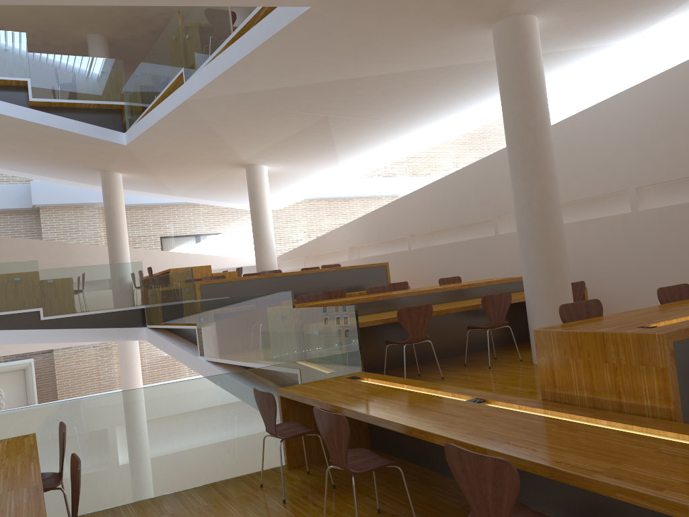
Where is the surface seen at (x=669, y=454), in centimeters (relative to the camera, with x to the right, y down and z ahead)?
(118, 71, 217)

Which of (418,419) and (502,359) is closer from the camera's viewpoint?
(418,419)

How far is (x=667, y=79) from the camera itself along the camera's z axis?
245 inches

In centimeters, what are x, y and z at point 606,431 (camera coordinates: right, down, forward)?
(111, 73, 253)

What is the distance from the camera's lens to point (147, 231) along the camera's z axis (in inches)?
592

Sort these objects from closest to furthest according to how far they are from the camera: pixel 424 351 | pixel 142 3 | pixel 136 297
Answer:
1. pixel 142 3
2. pixel 424 351
3. pixel 136 297

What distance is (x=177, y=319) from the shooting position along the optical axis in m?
8.87

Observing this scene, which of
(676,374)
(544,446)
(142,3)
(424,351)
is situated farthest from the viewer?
(424,351)

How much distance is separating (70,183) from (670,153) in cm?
1283

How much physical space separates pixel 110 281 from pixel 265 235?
3.05 metres

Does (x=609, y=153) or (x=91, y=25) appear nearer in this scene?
(x=609, y=153)

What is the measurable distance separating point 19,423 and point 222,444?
135 centimetres

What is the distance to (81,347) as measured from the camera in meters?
14.1

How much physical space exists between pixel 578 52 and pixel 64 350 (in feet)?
40.9

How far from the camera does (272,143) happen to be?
10.2 meters

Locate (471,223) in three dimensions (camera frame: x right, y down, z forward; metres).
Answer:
(1.99, -0.54, 9.38)

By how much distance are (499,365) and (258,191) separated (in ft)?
23.6

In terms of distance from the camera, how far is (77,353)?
14054mm

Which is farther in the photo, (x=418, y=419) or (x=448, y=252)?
(x=448, y=252)

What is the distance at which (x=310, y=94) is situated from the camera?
775cm

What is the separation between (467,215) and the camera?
910cm

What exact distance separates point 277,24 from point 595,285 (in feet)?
15.5

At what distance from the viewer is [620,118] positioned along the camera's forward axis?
6723 millimetres
